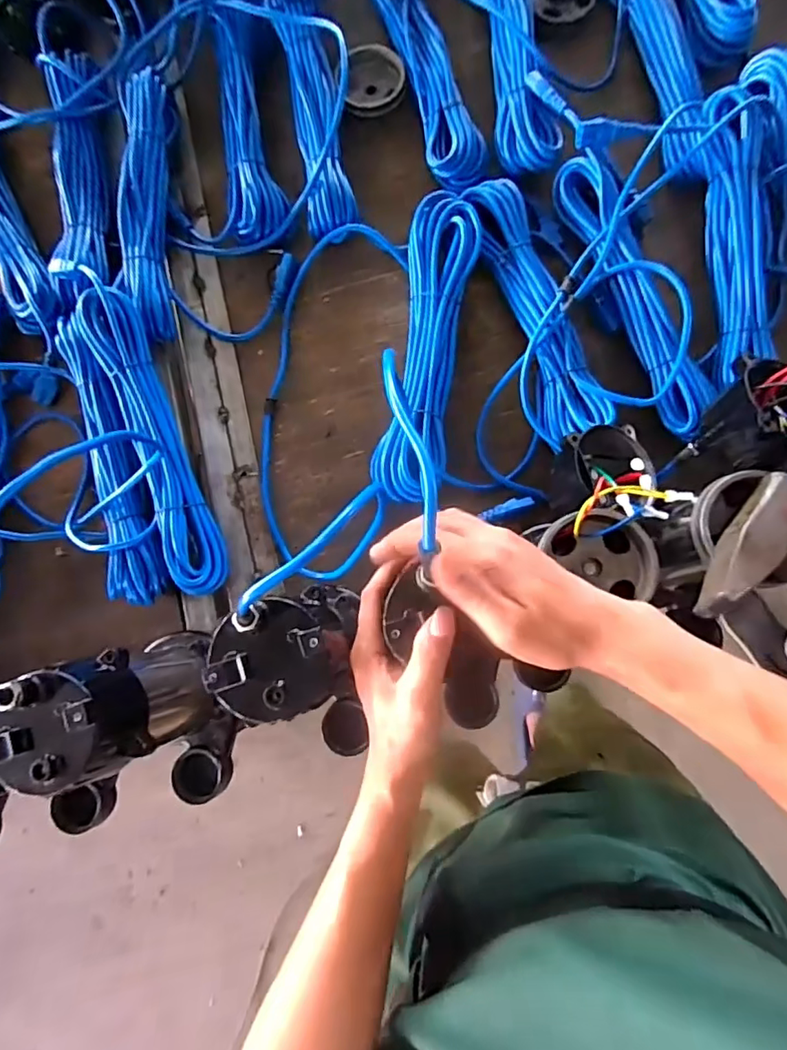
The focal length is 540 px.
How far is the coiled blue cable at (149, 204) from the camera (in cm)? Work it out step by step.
Edges: (146, 66), (151, 340)
Actual size ≈ 33.7 cm
Size in pixels = √((151 - 146)² + (340 - 66)²) = 274 px
Distance = focal length × actual size / size in pixels = 540 × 33.7 / 274 = 66.4 cm
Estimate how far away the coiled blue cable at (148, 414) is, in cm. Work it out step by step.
Edges: (86, 269), (155, 592)
Actual size ≈ 36.6 cm
Size in pixels = √((155 - 86)² + (592 - 269)²) = 330 px
Distance = focal length × actual size / size in pixels = 540 × 36.6 / 330 = 59.9 cm
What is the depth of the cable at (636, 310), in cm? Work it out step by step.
Edges: (575, 157), (703, 414)
Actual size ≈ 32.2 cm
Size in pixels = √((703 - 575)² + (414 - 157)²) = 287 px
Distance = focal length × actual size / size in pixels = 540 × 32.2 / 287 = 60.6 cm
